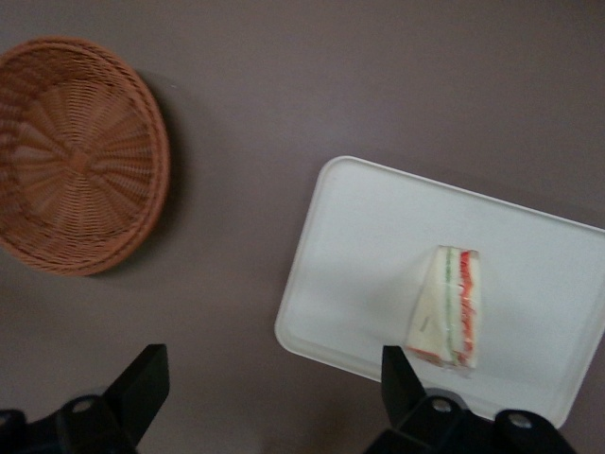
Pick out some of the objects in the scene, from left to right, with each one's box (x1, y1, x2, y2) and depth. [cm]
brown wicker basket: [0, 37, 169, 275]; 49.5 cm
white plastic tray: [275, 157, 605, 427]; 46.5 cm
wrapped sandwich: [406, 246, 482, 368]; 39.6 cm

